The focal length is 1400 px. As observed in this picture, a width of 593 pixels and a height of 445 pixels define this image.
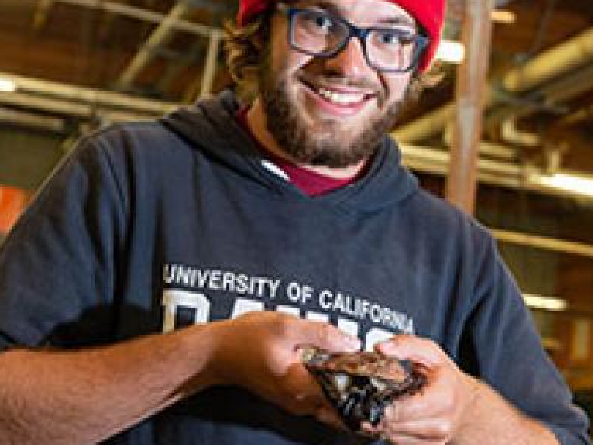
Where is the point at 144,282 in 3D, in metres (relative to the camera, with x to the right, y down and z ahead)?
(-0.14, 0.05, 1.27)

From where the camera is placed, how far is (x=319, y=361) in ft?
3.20

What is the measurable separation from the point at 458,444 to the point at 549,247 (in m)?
6.27

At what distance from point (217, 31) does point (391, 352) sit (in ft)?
18.4

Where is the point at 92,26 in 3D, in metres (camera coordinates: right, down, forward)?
(-1.01, -0.97, 7.03)

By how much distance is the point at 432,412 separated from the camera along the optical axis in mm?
1027

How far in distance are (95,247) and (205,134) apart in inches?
7.0

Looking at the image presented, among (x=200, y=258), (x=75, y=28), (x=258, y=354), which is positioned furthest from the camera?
(x=75, y=28)

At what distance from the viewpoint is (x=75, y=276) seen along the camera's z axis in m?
1.23

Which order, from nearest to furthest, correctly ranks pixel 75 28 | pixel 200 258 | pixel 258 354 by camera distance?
pixel 258 354 < pixel 200 258 < pixel 75 28

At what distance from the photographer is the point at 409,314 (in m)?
1.34

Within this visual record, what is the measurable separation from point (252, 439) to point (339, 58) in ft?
1.17

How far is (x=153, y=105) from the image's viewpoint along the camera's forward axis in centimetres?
686

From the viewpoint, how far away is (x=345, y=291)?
51.2 inches

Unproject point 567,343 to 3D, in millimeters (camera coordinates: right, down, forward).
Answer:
(1573, 703, 8092)

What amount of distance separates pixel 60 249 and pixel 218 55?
17.5 feet

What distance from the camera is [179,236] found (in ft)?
4.19

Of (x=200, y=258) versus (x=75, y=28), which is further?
(x=75, y=28)

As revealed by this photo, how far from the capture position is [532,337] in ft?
4.66

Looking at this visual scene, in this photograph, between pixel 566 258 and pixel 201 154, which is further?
pixel 566 258

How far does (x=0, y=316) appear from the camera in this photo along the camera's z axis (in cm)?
120

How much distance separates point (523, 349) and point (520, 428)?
0.19 m

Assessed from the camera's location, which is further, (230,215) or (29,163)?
(29,163)
